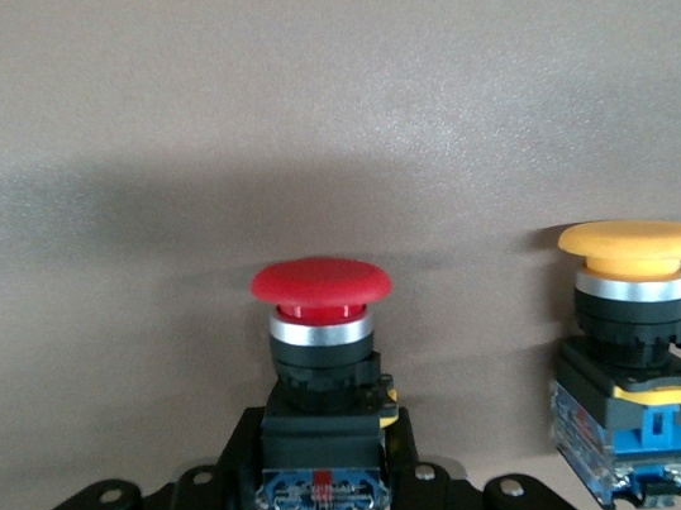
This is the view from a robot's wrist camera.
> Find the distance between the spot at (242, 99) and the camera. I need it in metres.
0.145
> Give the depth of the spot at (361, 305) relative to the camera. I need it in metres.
0.136
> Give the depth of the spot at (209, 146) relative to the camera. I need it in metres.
0.147
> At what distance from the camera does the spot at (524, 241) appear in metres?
0.153
